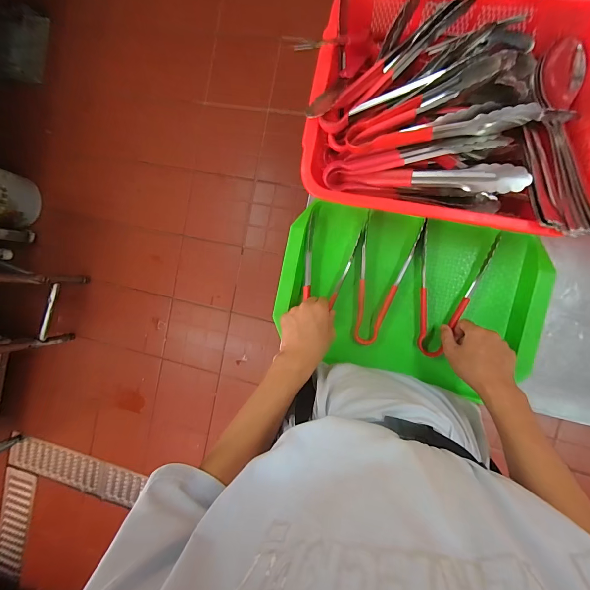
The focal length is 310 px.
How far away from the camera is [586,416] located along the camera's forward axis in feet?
1.645

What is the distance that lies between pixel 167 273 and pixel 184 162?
507 millimetres

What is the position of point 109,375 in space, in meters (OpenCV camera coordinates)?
(-0.896, 0.389, 1.508)

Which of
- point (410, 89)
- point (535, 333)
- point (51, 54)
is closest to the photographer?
point (410, 89)

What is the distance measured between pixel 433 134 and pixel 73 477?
2.118 m

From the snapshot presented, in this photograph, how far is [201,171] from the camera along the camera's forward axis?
4.657 feet

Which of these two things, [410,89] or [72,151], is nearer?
[410,89]

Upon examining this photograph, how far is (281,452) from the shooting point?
315mm

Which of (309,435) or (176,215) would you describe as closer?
(309,435)

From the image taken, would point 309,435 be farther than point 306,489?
Yes

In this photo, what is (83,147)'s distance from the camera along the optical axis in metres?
1.369

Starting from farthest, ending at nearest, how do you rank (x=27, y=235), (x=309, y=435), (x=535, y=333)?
(x=27, y=235) → (x=535, y=333) → (x=309, y=435)

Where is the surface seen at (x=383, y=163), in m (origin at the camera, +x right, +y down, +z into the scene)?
(0.127, -0.188, 0.445)

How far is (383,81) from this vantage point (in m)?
0.443

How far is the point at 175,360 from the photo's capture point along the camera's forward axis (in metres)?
1.482

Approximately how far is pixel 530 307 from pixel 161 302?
1393 millimetres

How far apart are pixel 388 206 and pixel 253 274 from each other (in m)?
0.998

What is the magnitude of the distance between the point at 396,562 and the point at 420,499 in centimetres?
6.0

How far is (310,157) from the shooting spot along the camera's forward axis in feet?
1.524

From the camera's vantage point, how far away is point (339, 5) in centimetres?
42.8

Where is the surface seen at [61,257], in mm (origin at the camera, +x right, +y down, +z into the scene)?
(-1102, -177, 1474)

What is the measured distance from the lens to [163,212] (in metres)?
1.418

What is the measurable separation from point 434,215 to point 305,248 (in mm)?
213
